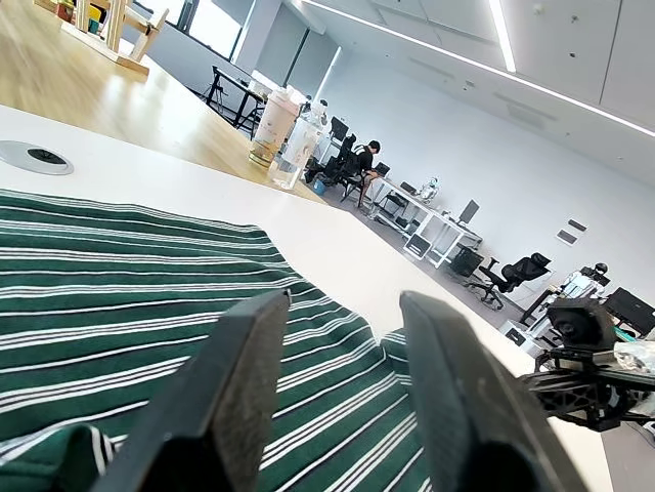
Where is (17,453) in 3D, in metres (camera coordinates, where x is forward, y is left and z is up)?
(0.106, 0.112, -0.065)

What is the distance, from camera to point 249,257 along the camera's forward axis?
0.34m

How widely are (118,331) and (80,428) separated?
2.83 inches

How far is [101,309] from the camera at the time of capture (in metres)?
0.19

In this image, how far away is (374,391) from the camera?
0.860 ft

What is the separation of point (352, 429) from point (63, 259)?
22.5 cm

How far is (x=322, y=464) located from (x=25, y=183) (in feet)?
1.04

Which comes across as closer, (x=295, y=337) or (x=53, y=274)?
(x=53, y=274)

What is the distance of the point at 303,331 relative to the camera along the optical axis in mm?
280

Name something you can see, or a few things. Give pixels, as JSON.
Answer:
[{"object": "wooden table", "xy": [101, 101]}]

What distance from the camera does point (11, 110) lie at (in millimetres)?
326

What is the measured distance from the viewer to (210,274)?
0.28 m

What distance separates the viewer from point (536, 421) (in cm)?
5.0

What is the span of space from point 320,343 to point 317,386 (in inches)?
1.99

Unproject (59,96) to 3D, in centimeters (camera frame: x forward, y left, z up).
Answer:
(49.1, 44.0, 27.4)

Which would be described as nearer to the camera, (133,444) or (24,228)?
(133,444)

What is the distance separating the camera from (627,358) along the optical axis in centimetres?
26.3

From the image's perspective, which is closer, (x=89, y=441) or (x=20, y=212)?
(x=89, y=441)
